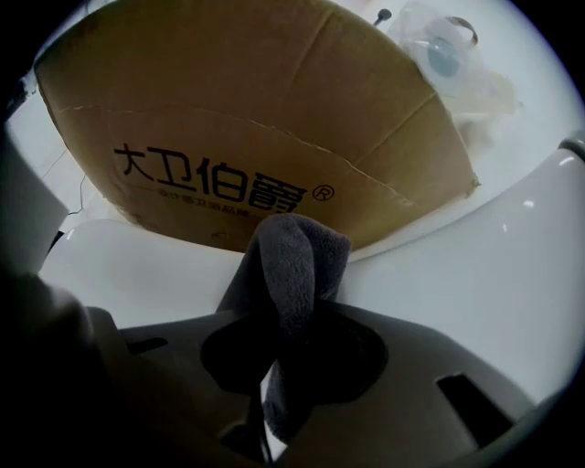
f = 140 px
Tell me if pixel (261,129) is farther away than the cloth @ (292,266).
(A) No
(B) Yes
(B) Yes
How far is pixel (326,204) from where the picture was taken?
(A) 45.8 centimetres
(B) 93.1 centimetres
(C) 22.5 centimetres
(C) 22.5 centimetres
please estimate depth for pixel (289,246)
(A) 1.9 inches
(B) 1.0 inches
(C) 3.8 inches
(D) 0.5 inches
(C) 3.8 inches
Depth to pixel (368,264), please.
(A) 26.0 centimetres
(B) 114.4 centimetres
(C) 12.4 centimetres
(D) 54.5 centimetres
(C) 12.4 centimetres
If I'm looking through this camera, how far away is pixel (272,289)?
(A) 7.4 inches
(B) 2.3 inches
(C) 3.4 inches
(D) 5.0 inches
(C) 3.4 inches
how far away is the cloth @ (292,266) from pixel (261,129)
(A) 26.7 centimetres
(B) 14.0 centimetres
(B) 14.0 centimetres
